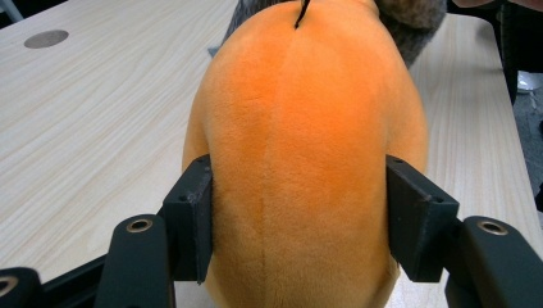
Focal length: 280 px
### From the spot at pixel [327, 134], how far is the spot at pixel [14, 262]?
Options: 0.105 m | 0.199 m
0.199 m

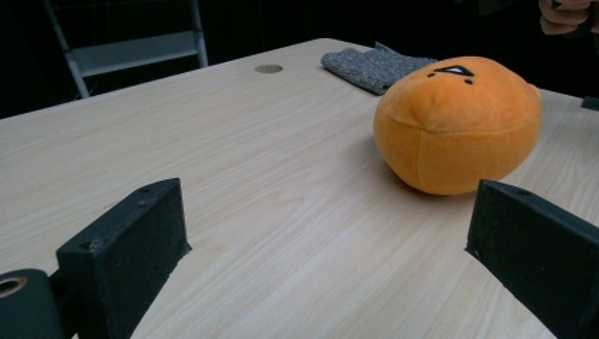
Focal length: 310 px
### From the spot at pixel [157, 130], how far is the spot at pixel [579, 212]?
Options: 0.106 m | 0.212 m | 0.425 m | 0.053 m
0.425 m

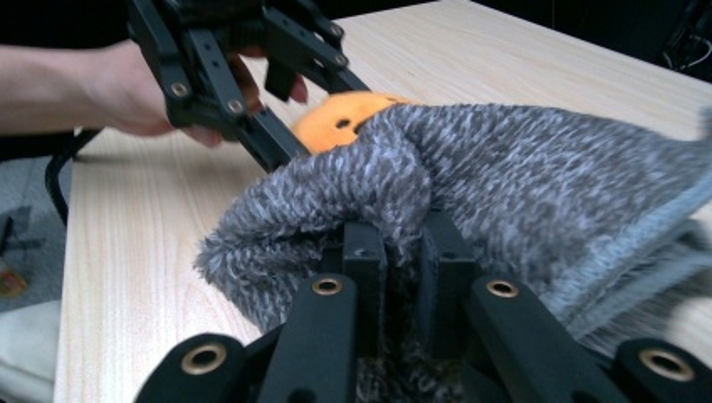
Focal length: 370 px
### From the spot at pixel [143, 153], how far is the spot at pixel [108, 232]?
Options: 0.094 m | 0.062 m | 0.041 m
0.094 m

